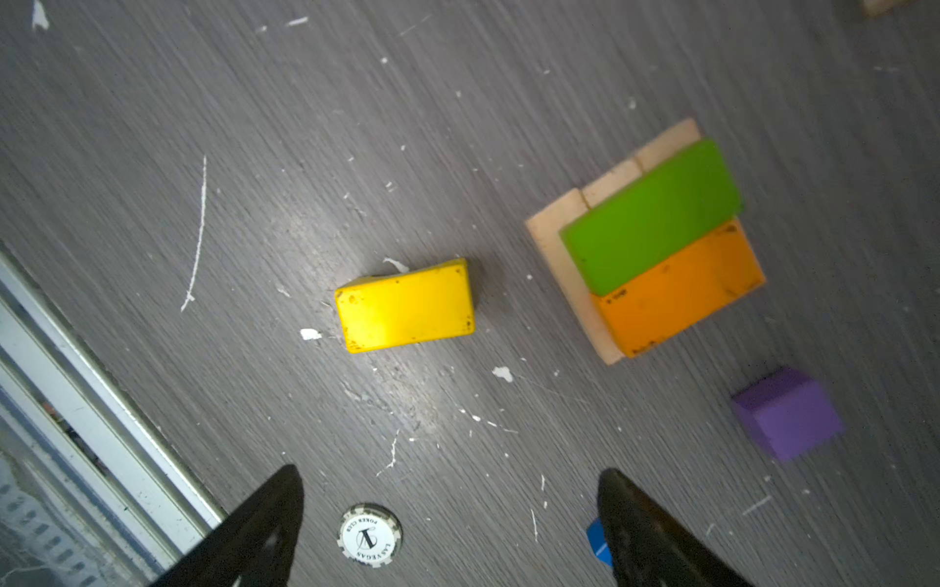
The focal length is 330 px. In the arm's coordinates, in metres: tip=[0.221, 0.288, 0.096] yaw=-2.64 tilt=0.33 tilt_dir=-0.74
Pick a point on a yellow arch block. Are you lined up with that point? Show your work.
Yellow arch block: pixel (416, 306)
Going straight down, the gripper lands at: (463, 371)
Offset right in the image ~ -0.019 m
Offset up in the image ~ 0.038 m
Image right, in the arm's axes = (cos(yaw), sin(yaw)) = (cos(-2.64), sin(-2.64)) = (-0.877, -0.481)
Image up, in the arm's axes = (-sin(yaw), cos(yaw)) = (0.481, -0.877)
Move = offset right * image right + offset up * image up = -0.019 * (-0.877, -0.481) + 0.038 * (0.481, -0.877) = (0.035, -0.024) m
Goal = tip + move = (0.221, 0.288) + (0.035, -0.024) = (0.256, 0.264) m
Length of the move = sqrt(0.035**2 + (-0.024)**2) = 0.042 m
Lined up (within 0.02 m)? 0.042 >= 0.02, so no
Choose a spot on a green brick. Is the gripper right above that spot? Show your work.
Green brick: pixel (683, 198)
Going straight down, the gripper lands at: (463, 371)
Offset right in the image ~ 0.085 m
Offset up in the image ~ 0.079 m
Image right, in the arm's axes = (cos(yaw), sin(yaw)) = (cos(-2.64), sin(-2.64)) = (-0.877, -0.481)
Image up, in the arm's axes = (-sin(yaw), cos(yaw)) = (0.481, -0.877)
Move = offset right * image right + offset up * image up = 0.085 * (-0.877, -0.481) + 0.079 * (0.481, -0.877) = (-0.037, -0.110) m
Goal = tip + move = (0.221, 0.288) + (-0.037, -0.110) = (0.184, 0.178) m
Length of the move = sqrt((-0.037)**2 + (-0.110)**2) = 0.116 m
Lined up (within 0.02 m)? 0.116 >= 0.02, so no
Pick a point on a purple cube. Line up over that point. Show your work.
Purple cube: pixel (785, 410)
Going straight down, the gripper lands at: (463, 371)
Offset right in the image ~ 0.149 m
Offset up in the image ~ -0.009 m
Image right, in the arm's axes = (cos(yaw), sin(yaw)) = (cos(-2.64), sin(-2.64)) = (-0.877, -0.481)
Image up, in the arm's axes = (-sin(yaw), cos(yaw)) = (0.481, -0.877)
Move = offset right * image right + offset up * image up = 0.149 * (-0.877, -0.481) + (-0.009) * (0.481, -0.877) = (-0.135, -0.064) m
Goal = tip + move = (0.221, 0.288) + (-0.135, -0.064) = (0.086, 0.224) m
Length of the move = sqrt((-0.135)**2 + (-0.064)**2) = 0.149 m
Lined up before moving (within 0.02 m)? 0.149 >= 0.02, so no
